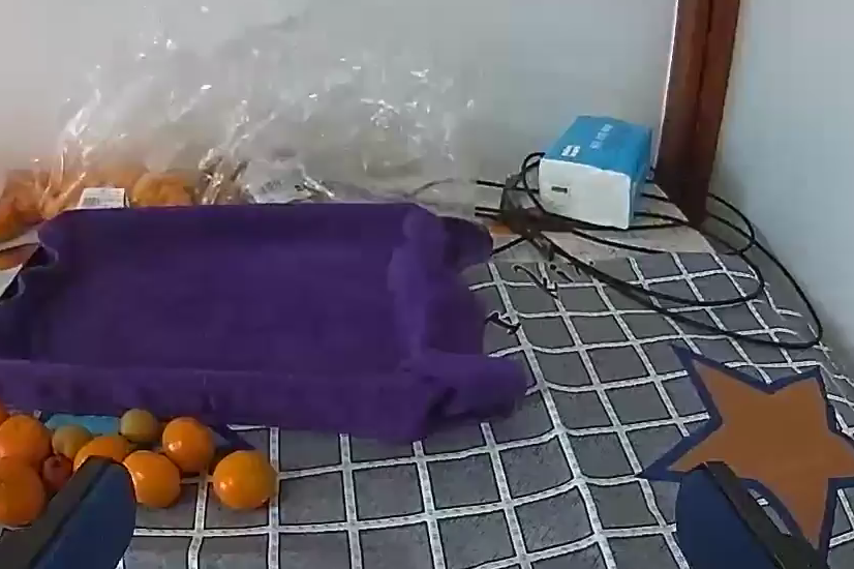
[request] In standard image coordinates, is the x value of the blue-white box at (591, 176) greater than half the image width?
[reply] yes
[request] Suppose someone pokes the blue-white box at (591, 176) so it slides left in the picture; does it go toward the centre or away from the centre of the frame?
[reply] toward the centre
